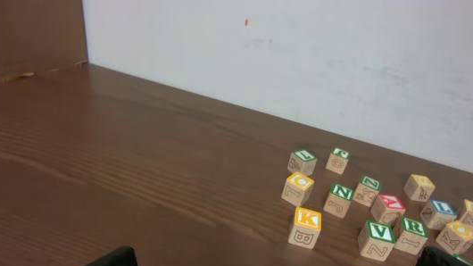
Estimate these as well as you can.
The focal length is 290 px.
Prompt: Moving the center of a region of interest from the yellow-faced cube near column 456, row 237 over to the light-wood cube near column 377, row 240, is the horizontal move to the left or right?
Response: Left

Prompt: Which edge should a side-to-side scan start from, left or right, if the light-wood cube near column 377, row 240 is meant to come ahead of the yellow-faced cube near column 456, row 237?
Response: Left

